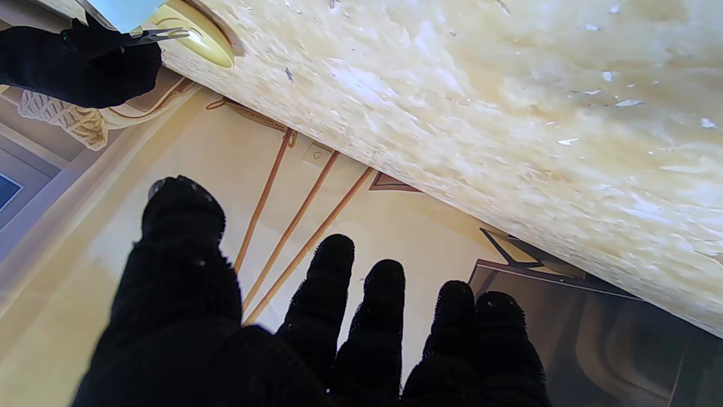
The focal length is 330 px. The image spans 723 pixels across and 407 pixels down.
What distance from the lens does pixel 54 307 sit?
0.505 meters

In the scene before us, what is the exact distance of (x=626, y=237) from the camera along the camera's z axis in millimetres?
308

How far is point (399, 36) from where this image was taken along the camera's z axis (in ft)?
0.662

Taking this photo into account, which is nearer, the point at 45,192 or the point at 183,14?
the point at 183,14

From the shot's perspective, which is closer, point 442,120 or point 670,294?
point 442,120

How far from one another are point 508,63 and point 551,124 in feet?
0.185

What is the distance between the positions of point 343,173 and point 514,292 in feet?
1.137

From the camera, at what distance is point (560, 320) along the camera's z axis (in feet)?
1.713

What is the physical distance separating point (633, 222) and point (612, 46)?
0.653ft

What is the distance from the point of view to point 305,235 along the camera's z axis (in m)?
0.572

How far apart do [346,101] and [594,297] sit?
0.496 metres

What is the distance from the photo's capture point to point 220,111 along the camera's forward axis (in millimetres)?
647

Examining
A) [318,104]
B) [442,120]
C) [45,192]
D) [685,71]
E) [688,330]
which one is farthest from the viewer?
[45,192]

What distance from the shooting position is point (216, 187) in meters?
0.601

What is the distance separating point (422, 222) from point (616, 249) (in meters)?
0.264

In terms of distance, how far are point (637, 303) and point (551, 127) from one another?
0.470m

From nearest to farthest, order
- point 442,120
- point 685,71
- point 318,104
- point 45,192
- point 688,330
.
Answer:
point 685,71, point 442,120, point 318,104, point 688,330, point 45,192

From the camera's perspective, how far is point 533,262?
1.729ft

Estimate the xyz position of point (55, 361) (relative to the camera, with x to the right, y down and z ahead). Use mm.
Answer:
(-484, 249, 485)

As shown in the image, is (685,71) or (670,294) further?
(670,294)

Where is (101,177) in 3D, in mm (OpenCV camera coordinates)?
(-475, -48, 578)

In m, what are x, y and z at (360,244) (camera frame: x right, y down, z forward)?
(-0.002, 0.070, 0.559)

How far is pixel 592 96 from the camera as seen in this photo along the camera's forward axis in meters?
0.169
